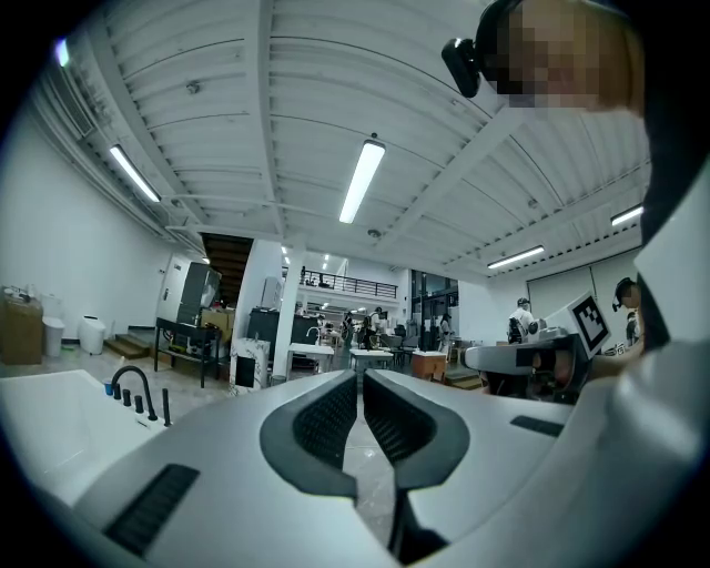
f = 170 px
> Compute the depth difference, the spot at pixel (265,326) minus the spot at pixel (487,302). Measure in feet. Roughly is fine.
-6 ft, approximately.
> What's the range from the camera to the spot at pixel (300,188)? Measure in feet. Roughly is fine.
Around 7 ft.
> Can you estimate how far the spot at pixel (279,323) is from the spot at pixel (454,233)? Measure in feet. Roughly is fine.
Somewhere around 11 ft.
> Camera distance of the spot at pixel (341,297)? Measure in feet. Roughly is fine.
17 ft.
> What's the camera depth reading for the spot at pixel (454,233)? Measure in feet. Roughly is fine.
Depth: 9 ft.
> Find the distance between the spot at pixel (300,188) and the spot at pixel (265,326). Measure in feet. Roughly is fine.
Roughly 8 ft in a straight line.
